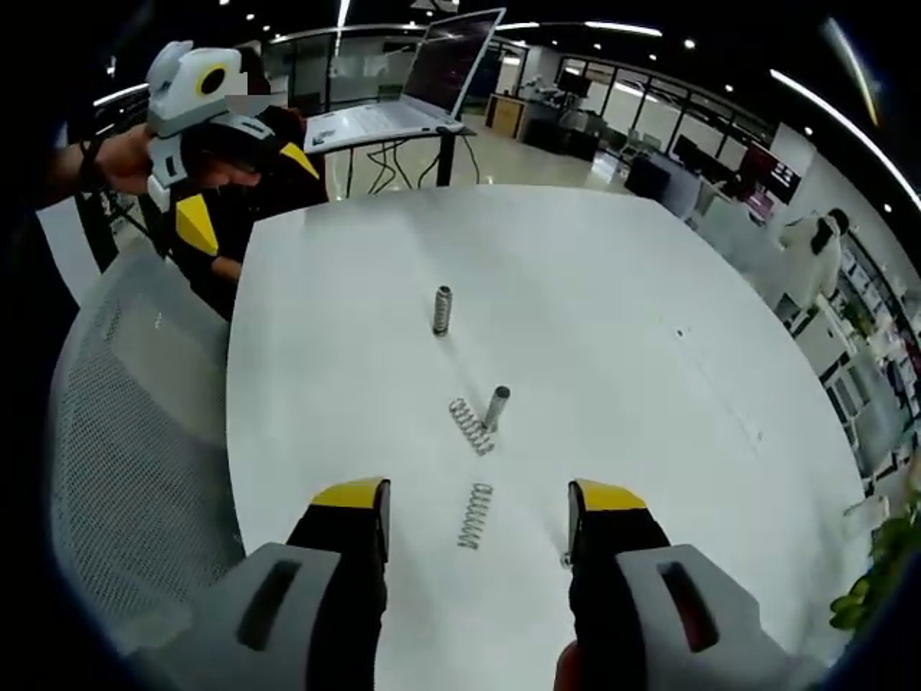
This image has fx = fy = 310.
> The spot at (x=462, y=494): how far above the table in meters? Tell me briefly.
Its height is 0.000 m.
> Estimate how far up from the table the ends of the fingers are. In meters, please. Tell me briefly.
The drop is 0.107 m.
